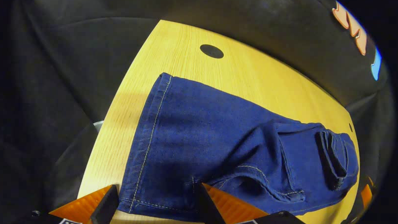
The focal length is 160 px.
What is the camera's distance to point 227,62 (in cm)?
30.0

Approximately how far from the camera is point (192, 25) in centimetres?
35.3

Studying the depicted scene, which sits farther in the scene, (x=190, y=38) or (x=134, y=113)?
(x=190, y=38)

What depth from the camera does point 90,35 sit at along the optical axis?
283mm

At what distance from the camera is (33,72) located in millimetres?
213

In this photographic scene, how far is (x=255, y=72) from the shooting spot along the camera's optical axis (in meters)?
0.322

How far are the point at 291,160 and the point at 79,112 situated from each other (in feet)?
2.116

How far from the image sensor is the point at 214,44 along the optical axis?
0.326 meters

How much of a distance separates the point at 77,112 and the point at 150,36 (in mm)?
431

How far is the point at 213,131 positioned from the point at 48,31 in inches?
17.21

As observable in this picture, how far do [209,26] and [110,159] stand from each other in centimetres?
39.9

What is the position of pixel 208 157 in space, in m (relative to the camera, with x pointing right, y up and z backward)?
(0.012, -0.055, -0.166)

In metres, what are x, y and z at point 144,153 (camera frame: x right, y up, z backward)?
(-0.053, -0.047, -0.143)

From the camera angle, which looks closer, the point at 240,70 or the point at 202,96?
the point at 202,96

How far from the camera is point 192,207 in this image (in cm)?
12.9

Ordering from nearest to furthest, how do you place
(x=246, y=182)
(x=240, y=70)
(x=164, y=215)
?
1. (x=164, y=215)
2. (x=246, y=182)
3. (x=240, y=70)

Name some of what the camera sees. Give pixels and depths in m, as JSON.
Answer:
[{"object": "cuffs", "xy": [145, 142], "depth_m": 0.150}]

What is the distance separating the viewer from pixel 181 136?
0.550 ft
